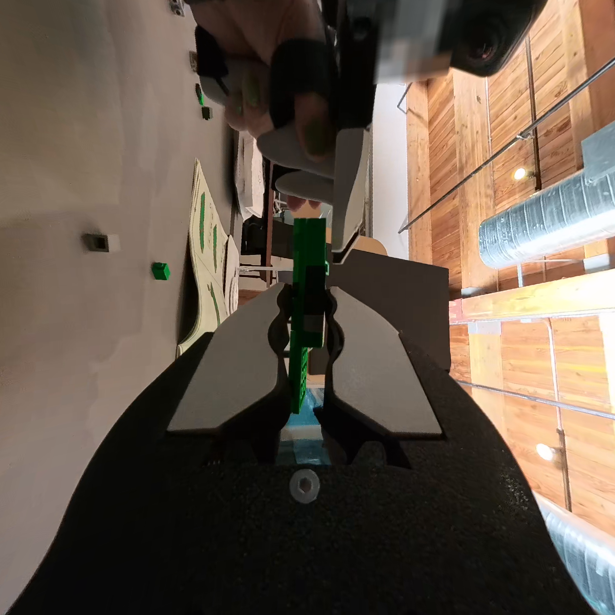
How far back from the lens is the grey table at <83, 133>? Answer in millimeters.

approximately 111 mm

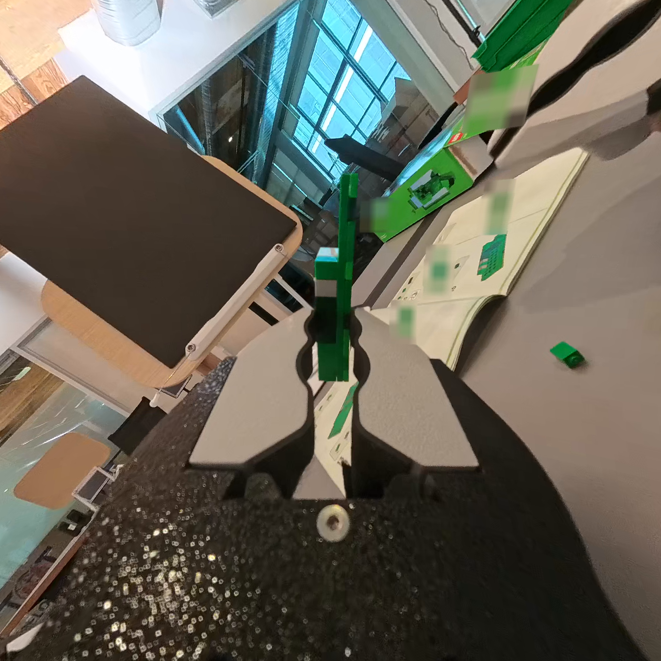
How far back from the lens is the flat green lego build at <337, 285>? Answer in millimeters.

approximately 122 mm

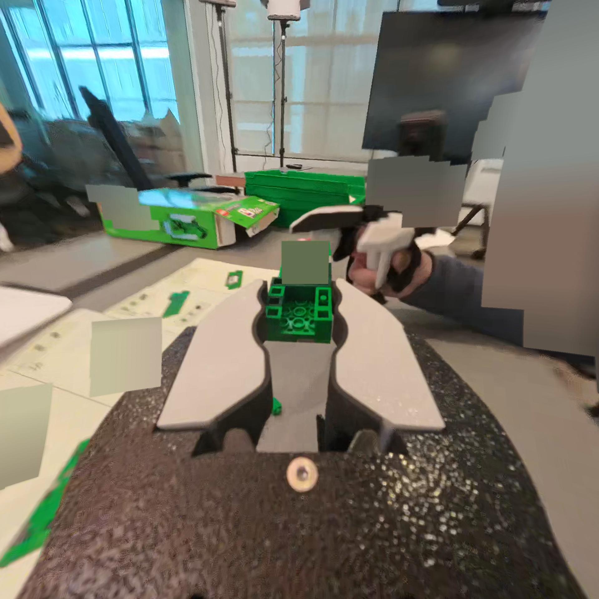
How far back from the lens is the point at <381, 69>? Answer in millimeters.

approximately 2237 mm

